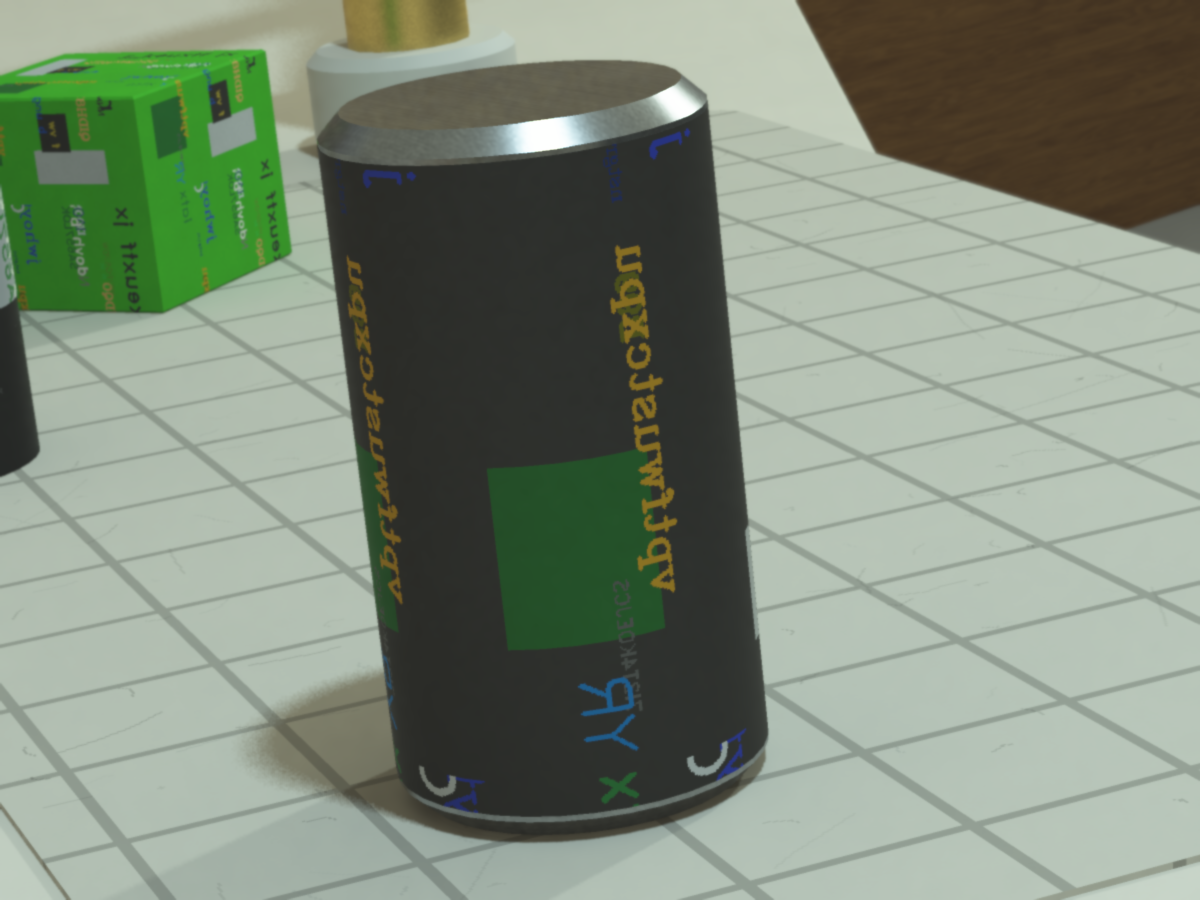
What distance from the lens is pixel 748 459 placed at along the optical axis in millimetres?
801

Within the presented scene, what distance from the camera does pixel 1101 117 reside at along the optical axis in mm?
5069

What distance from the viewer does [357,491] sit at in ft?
2.65

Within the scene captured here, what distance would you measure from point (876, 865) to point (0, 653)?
0.23 m

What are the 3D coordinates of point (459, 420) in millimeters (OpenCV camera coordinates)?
(-23, -5, 573)

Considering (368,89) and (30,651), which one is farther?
(368,89)

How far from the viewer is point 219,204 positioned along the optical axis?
3.379 ft

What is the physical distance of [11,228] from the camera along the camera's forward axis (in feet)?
3.35

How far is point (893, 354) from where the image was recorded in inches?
34.57

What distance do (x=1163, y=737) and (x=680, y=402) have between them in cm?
10.6

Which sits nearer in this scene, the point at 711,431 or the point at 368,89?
the point at 711,431

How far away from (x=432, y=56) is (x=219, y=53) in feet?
0.49

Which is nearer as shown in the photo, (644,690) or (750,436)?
(644,690)

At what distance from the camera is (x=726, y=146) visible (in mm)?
1159

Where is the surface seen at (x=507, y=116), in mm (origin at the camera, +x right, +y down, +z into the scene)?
(-15, -54, 568)

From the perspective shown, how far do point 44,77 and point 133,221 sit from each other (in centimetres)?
6.7

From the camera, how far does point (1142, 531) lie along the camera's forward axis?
721 mm
